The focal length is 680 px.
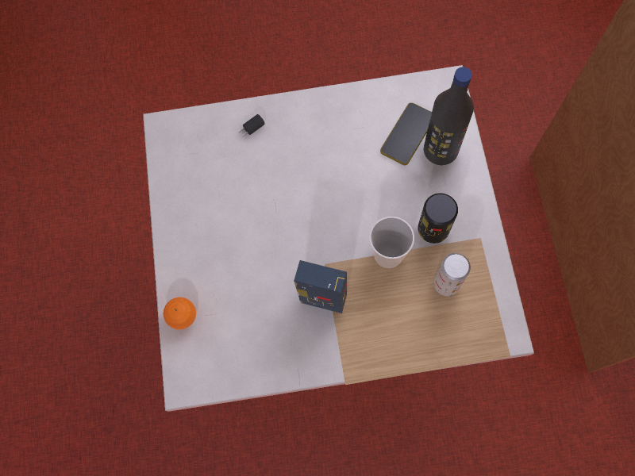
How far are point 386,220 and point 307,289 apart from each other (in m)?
0.212

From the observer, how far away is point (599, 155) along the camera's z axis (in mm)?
1636

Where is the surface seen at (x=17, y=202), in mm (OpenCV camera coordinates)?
(-955, -113, 2167)

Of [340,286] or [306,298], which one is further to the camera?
[306,298]

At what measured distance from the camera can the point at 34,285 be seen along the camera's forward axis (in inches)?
81.80

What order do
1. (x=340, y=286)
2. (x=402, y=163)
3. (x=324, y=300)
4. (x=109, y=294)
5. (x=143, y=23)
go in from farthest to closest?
(x=143, y=23) → (x=109, y=294) → (x=402, y=163) → (x=324, y=300) → (x=340, y=286)

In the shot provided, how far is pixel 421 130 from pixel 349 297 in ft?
1.319

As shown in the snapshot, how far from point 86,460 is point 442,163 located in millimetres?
1289

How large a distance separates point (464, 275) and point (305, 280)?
0.967ft

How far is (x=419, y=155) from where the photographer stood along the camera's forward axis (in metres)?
1.472

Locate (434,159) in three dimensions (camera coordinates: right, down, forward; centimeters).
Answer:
(24.9, -16.7, 144.7)

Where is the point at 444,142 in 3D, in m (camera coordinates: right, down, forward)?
(0.255, -0.191, 1.359)

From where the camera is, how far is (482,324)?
1.351 metres

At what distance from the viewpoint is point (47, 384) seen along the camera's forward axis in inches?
78.05

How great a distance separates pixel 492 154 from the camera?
7.048ft

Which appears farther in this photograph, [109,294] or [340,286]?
[109,294]

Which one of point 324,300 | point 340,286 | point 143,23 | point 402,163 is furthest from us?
point 143,23

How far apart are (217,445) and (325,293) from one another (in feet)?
2.858

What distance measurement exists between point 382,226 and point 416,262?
0.122m

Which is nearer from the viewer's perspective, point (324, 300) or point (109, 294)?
point (324, 300)

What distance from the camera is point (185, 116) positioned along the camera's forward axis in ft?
5.009

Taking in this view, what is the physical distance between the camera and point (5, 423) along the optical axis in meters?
1.953

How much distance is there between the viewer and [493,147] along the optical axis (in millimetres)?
2155
